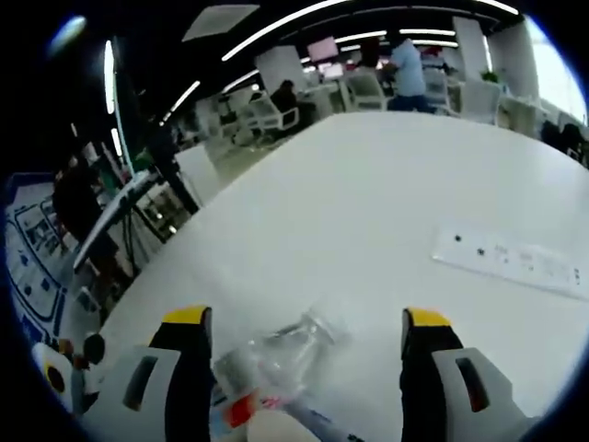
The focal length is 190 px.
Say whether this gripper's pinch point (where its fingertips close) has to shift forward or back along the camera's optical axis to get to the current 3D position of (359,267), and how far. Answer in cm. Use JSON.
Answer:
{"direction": "forward", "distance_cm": 6.5}

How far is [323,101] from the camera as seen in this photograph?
280.9cm

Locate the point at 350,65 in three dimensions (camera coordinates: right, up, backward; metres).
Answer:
(0.742, 2.564, -2.311)

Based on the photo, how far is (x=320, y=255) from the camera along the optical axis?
0.721 ft

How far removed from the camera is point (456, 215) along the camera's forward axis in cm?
19.2

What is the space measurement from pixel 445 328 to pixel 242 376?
0.389 ft

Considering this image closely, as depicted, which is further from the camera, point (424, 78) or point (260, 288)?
point (424, 78)

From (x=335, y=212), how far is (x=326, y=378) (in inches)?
8.05

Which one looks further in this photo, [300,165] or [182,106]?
[182,106]

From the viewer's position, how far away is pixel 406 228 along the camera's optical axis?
208mm

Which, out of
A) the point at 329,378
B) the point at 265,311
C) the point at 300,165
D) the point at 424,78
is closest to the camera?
the point at 329,378

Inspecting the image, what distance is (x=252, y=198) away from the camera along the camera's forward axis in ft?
1.213

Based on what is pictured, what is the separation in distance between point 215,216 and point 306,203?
0.194 m

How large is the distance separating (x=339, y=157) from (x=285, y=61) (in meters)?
4.844

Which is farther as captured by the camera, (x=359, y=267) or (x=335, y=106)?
(x=335, y=106)

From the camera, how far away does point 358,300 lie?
0.166 m

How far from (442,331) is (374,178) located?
0.890 feet

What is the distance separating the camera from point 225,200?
40.9 centimetres

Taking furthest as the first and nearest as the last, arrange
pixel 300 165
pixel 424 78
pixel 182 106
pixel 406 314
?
pixel 182 106 > pixel 424 78 > pixel 300 165 > pixel 406 314

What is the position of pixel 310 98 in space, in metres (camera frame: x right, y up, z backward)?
(0.107, 2.085, -2.730)

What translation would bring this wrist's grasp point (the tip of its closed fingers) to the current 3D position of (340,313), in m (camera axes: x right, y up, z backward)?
(0.021, -0.025, -0.035)

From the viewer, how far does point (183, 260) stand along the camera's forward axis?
29.5 centimetres

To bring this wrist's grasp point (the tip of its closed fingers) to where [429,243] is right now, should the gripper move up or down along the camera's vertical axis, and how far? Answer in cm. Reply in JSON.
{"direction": "up", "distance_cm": 3.5}

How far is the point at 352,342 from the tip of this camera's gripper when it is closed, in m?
0.053

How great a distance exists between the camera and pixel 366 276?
182 millimetres

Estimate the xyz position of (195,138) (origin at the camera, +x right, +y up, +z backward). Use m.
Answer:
(-2.747, 2.182, -4.044)

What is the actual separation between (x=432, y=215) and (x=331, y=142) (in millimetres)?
348
